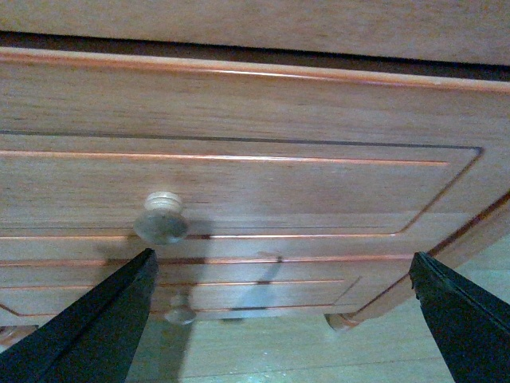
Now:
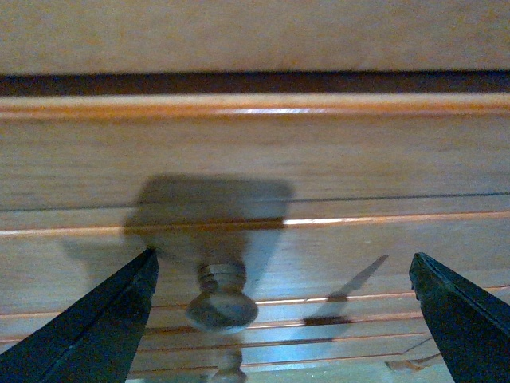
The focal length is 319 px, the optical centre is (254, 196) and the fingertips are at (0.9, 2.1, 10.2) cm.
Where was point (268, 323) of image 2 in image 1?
[208, 259]
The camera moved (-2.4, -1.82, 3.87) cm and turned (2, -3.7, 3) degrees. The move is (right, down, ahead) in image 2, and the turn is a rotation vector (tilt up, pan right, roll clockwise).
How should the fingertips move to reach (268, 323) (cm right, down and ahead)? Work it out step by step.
Same point in image 1: (208, 259)
Lens distortion: small
Without the rotation = (208, 259) rotated by (-2, 3.7, -3) degrees = (232, 272)
Parallax in y = 272 - 323 = -51 px
Pixels from centre = 272 - 196 = 76 px
Depth = (focal length * move down - pixels from centre * move ahead) / parallax = (319 * (-1.82) - 76 * 3.87) / (-51) = (-580.58 - 294.12) / (-51) = -874.7 / (-51) = 17.2 cm
Right of the camera = (x - centre x) * depth / focal length = (268 - 254) * 17.2 / 319 = 0.8 cm
Down from the camera = (y - centre y) * depth / focal length = (323 - 196) * 17.2 / 319 = 6.8 cm
Offset = (right, down, depth) - fingertips = (0.8, 6.8, 17.2) - (0.9, 2.1, 10.2) = (-0.1, 4.7, 7.0) cm
Is that point where the fingertips would close? no
